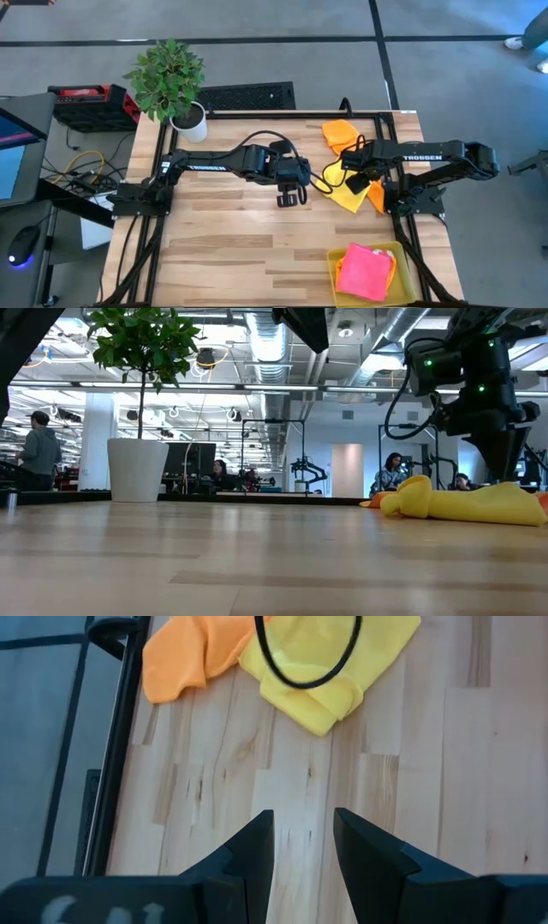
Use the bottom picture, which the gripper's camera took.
Operator: vertical gripper-frame offset to the yellow towel at pixel (330, 668)?
Robot: 2.4 inches up
Operator: Which way to the yellow towel at pixel (330, 668) from the tool tip, left or right?
Robot: Right
Operator: Along the approach direction, how far must the gripper still advance to reach the yellow towel at pixel (330, 668)?
Robot: 10.5 inches
